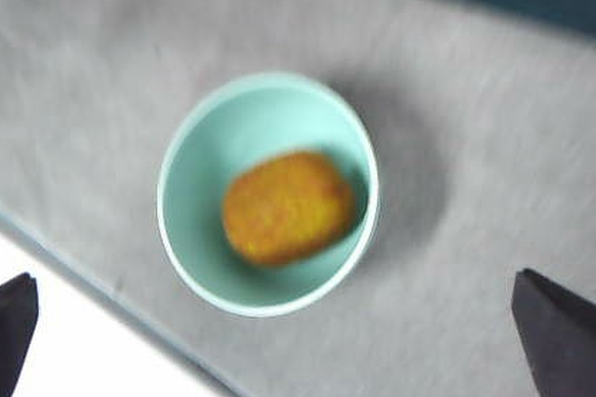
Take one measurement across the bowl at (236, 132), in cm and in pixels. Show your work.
True span ≈ 12.2 cm
Opposite edges: (267, 73), (267, 314)
Apparent span = 314 − 73 = 241 px
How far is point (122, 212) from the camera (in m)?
0.414
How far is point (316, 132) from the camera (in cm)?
35.4
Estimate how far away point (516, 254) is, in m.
0.315
